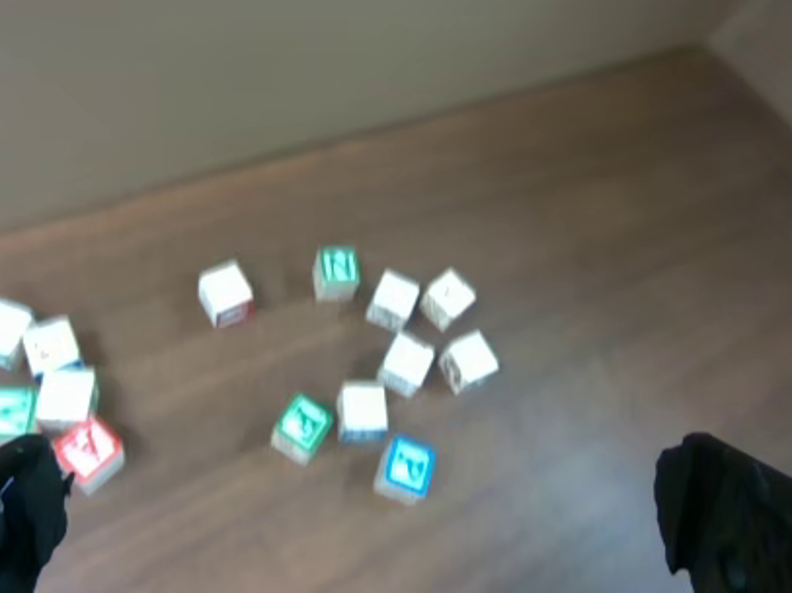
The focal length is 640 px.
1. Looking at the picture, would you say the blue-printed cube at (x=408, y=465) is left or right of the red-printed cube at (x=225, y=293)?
Right.
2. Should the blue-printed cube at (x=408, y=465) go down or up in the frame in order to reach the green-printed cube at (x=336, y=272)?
Up.
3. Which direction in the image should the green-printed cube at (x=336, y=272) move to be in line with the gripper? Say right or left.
Right.
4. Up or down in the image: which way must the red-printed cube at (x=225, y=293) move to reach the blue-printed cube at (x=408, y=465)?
Down.
